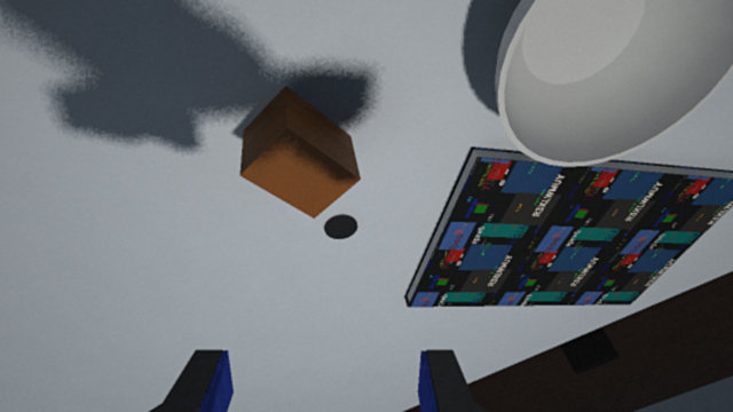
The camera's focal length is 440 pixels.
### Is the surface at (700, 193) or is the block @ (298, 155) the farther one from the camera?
the surface at (700, 193)

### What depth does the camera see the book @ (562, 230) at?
~0.343 metres

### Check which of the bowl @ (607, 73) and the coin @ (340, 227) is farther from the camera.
the coin

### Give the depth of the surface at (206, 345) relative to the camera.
~0.398 metres

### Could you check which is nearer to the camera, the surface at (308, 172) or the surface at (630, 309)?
the surface at (308, 172)

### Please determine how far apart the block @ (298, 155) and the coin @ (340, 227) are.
~0.106 metres

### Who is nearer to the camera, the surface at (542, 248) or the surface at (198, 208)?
the surface at (198, 208)

